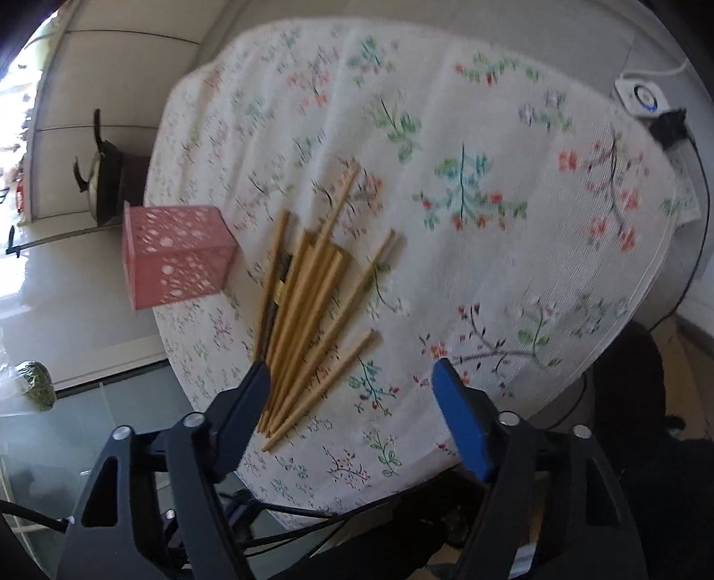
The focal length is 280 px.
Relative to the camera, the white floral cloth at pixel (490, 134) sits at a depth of 10 cm.
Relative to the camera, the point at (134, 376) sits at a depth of 46 cm.
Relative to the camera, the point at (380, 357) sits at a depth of 17 cm.
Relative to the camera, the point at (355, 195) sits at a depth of 16 cm.
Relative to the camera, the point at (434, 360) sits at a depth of 15 cm.
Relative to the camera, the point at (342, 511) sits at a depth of 23 cm.
